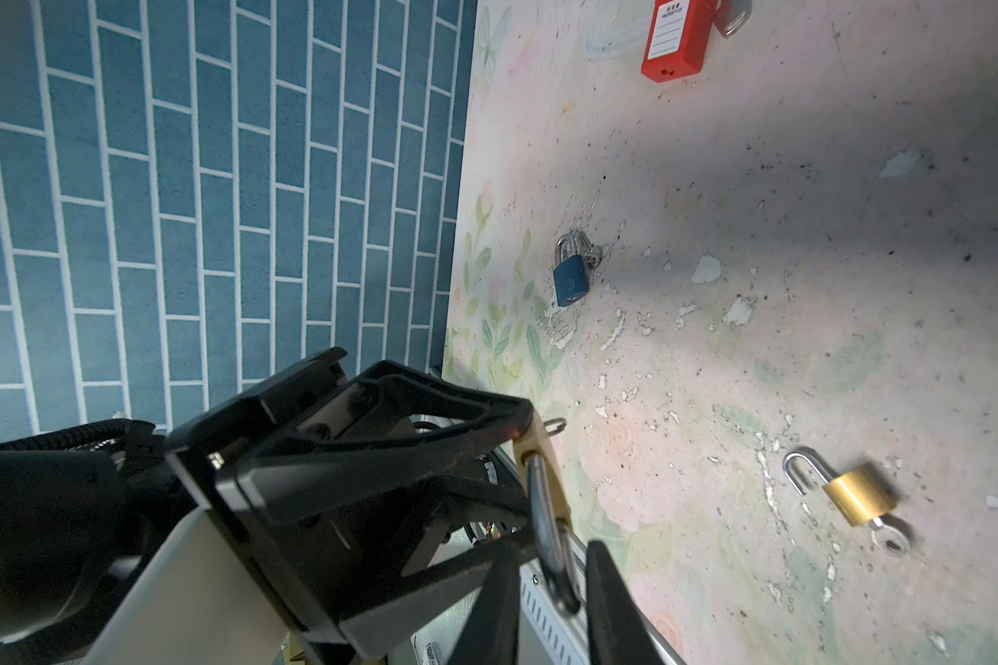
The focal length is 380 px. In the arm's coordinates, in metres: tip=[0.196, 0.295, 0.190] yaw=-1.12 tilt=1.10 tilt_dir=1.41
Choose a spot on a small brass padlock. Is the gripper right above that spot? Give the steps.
Small brass padlock: pixel (856, 493)
Going straight down, the gripper lands at: (842, 466)
Offset right in the image ≈ 0.009 m
Offset up in the image ≈ -0.009 m
Image right, in the arm's axes = (cos(yaw), sin(yaw)) = (cos(-1.12), sin(-1.12)) = (0.436, -0.900)
Image up, in the arm's axes = (-sin(yaw), cos(yaw)) = (0.900, 0.436)
Move = offset right × image right + offset up × image up = 0.009 × (0.436, -0.900) + (-0.009) × (0.900, 0.436) = (-0.004, -0.012) m
Target = tip + move = (0.196, 0.295) + (-0.004, -0.012) = (0.192, 0.283) m
Length of the move = √((-0.004)² + (-0.012)²) = 0.013 m
Lined up (within 0.02 m)? 0.013 < 0.02, so yes
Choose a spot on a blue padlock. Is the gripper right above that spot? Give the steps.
Blue padlock: pixel (576, 253)
Going straight down, the gripper lands at: (842, 466)
Offset right in the image ≈ -0.196 m
Offset up in the image ≈ 0.150 m
Image right, in the arm's axes = (cos(yaw), sin(yaw)) = (cos(-1.12), sin(-1.12)) = (0.436, -0.900)
Image up, in the arm's axes = (-sin(yaw), cos(yaw)) = (0.900, 0.436)
Move = offset right × image right + offset up × image up = -0.196 × (0.436, -0.900) + 0.150 × (0.900, 0.436) = (0.050, 0.242) m
Target = tip + move = (0.196, 0.295) + (0.050, 0.242) = (0.246, 0.537) m
Length of the move = √(0.050² + 0.242²) = 0.247 m
Lined up (within 0.02 m)? 0.247 ≥ 0.02, so no
